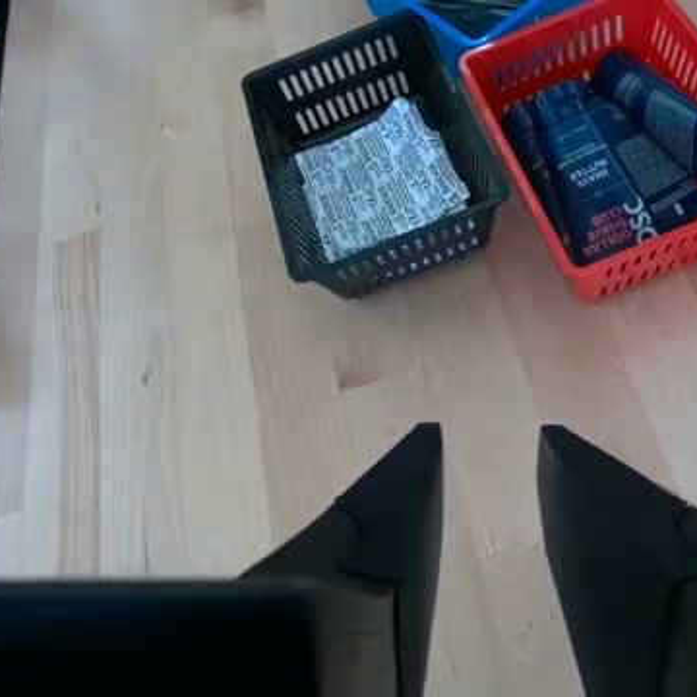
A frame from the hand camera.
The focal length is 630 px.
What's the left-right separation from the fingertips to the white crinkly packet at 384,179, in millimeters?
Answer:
41 mm to the left
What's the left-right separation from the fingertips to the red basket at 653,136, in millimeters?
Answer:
103 mm to the right
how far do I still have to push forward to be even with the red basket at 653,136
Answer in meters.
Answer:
0.250 m
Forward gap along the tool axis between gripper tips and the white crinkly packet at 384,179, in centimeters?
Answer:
27.8 cm
